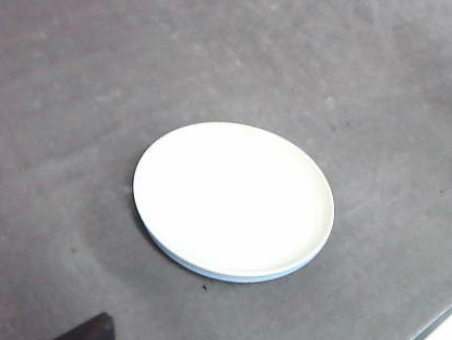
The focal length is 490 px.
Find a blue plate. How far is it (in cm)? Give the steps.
Position in the image: (198, 266)
Opposite edges: (134, 172), (329, 231)
Apparent size = √((329 - 134)² + (231 - 172)²) = 204 px
Real size ≈ 20.8 cm
Distance from the camera = focal length · real size / apparent size = 490 · 20.8 / 204 = 50.0 cm
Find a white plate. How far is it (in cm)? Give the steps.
Position in the image: (234, 198)
Opposite edges: (135, 169), (329, 234)
Apparent size = √((329 - 135)² + (234 - 169)²) = 205 px
Real size ≈ 20.8 cm
Distance from the camera = focal length · real size / apparent size = 490 · 20.8 / 205 = 49.7 cm
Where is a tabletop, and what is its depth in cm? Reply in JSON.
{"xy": [430, 108], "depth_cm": 70.1}
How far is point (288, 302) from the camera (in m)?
0.47
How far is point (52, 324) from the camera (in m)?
0.41
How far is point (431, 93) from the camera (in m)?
0.72
